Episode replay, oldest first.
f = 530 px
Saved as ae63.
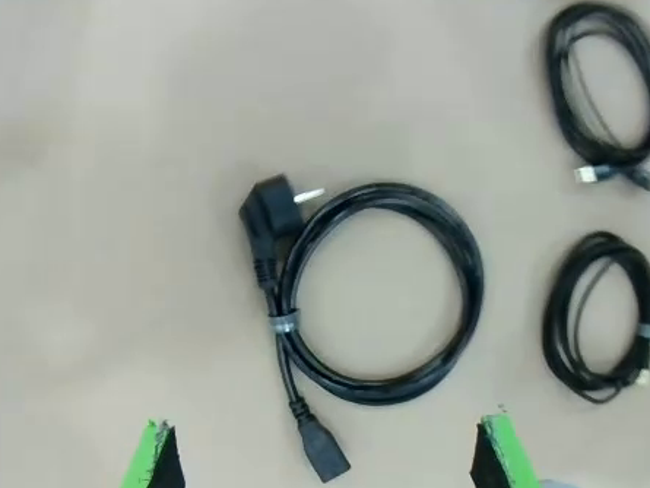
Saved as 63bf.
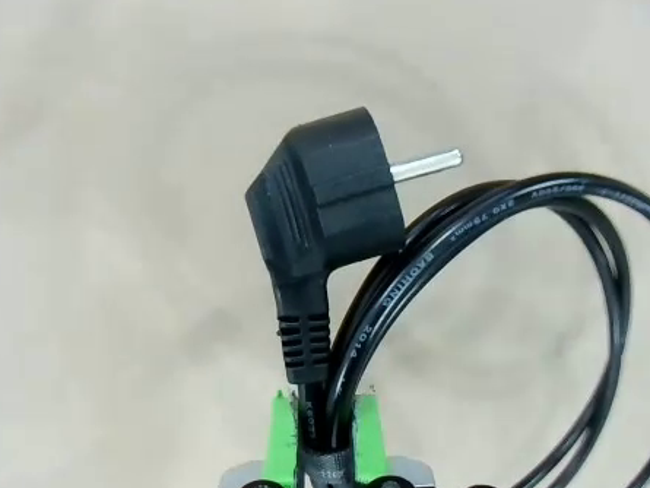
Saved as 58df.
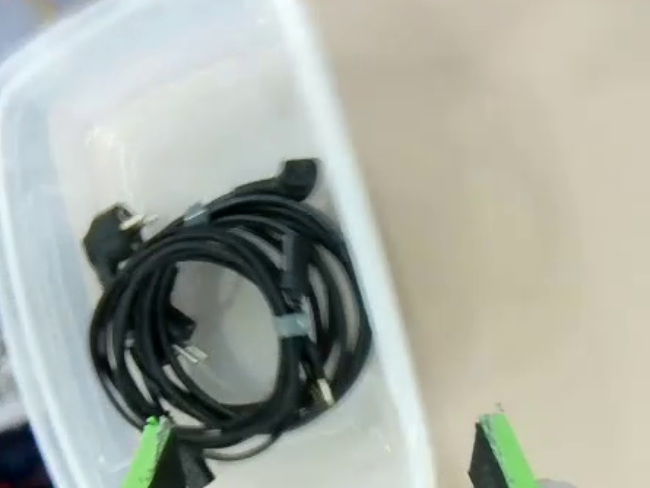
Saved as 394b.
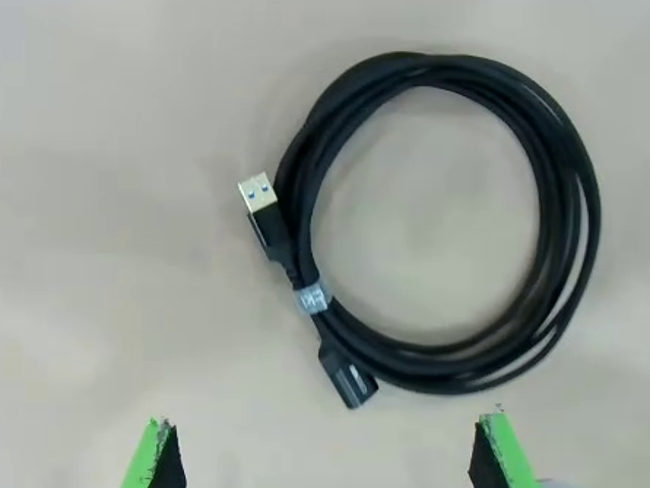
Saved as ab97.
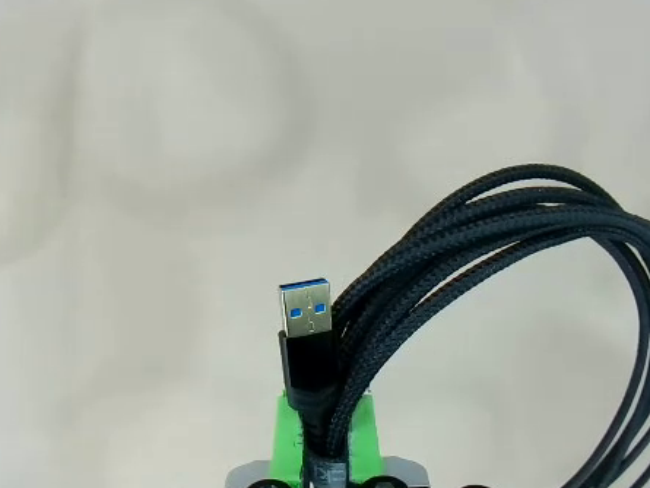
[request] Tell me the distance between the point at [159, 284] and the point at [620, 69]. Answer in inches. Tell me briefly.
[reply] ~13.8 in
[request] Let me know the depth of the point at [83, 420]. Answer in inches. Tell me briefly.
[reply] Around 14.1 in.
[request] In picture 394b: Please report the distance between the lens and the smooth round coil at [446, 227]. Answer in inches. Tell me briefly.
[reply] The smooth round coil at [446, 227] sits about 9.2 in away.
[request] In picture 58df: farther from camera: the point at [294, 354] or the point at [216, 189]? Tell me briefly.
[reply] The point at [216, 189], it's more distant.
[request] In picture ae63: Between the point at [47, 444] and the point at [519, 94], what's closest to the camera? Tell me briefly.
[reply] The point at [47, 444] is closer.
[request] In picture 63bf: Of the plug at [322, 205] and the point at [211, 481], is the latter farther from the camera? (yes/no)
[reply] Yes.
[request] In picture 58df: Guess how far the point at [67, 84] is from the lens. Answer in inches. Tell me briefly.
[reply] The camera is 12.2 in from the point at [67, 84].
